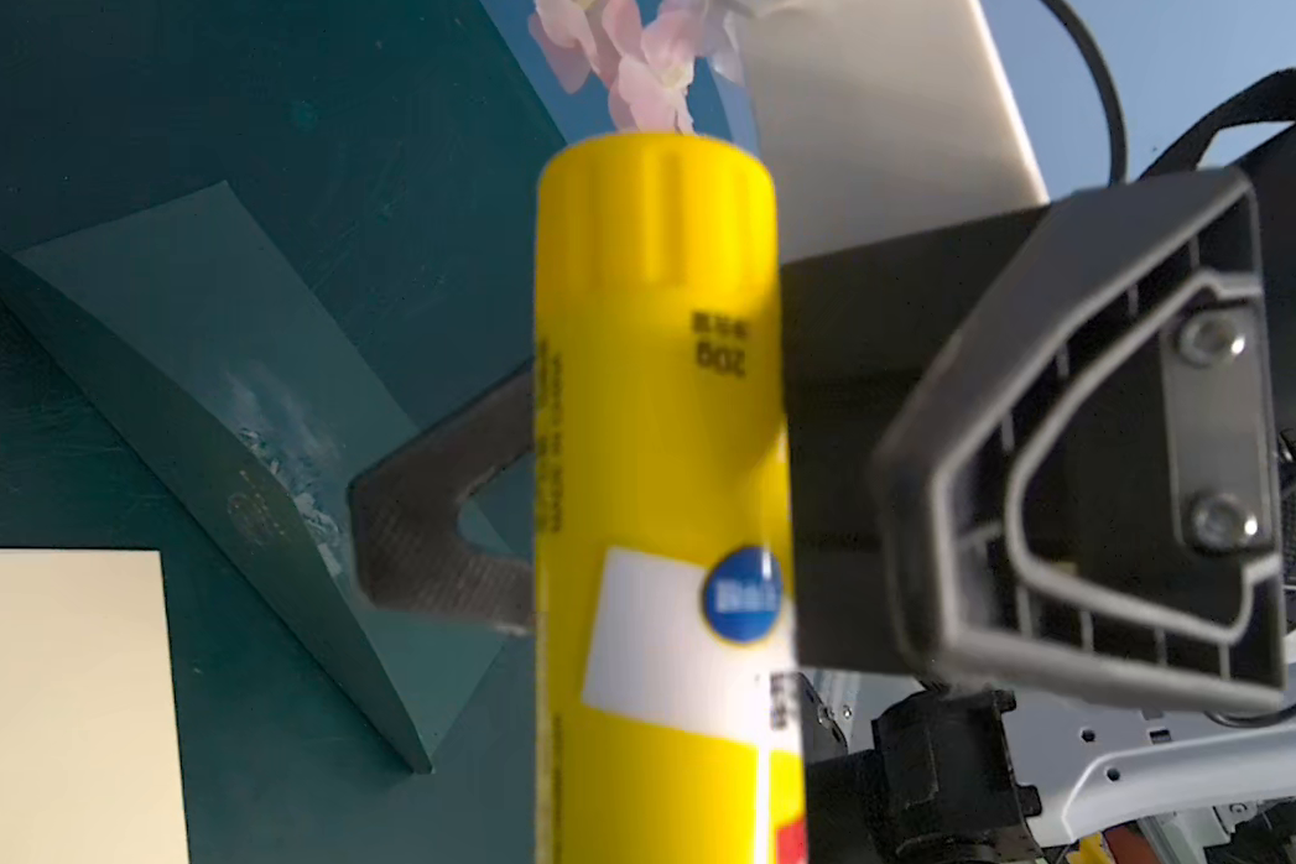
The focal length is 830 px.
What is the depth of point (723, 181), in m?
0.080
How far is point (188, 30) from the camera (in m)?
0.361
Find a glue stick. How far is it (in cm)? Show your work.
Position in the image: (655, 344)
Edge pixels: (532, 618), (792, 618)
Size in pixels = 792 - 532 = 260 px
True size ≈ 2.4 cm
Distance = focal length × true size / size in pixels = 830 × 2.4 / 260 = 7.7 cm
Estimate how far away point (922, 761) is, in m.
0.428
